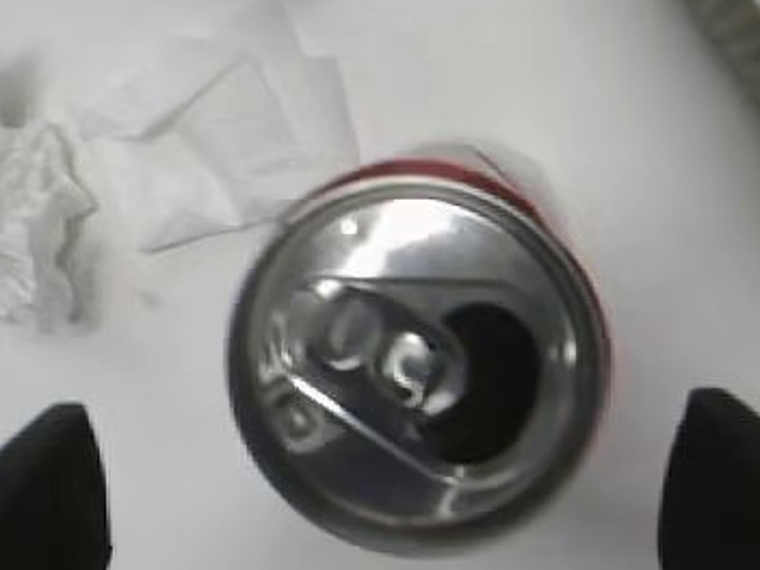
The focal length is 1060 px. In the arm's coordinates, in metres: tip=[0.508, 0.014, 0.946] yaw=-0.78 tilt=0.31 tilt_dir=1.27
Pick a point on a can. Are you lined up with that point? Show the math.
Can: at (421, 347)
Where the gripper would land: (413, 417)
Offset right in the picture ≈ 0.001 m
Offset up in the picture ≈ 0.010 m
Picture right, in the arm's axes = (cos(yaw), sin(yaw)) = (cos(-0.78), sin(-0.78)) = (0.711, -0.703)
Picture up, in the arm's axes = (-sin(yaw), cos(yaw)) = (0.703, 0.711)
Move = offset right × picture right + offset up × picture up = 0.001 × (0.711, -0.703) + 0.010 × (0.703, 0.711) = (0.008, 0.006) m
Goal = tip + move = (0.508, 0.014) + (0.008, 0.006) = (0.516, 0.020) m
Length of the move = √(0.008² + 0.006²) = 0.010 m
Lined up (within 0.02 m)? 0.010 < 0.02, so yes
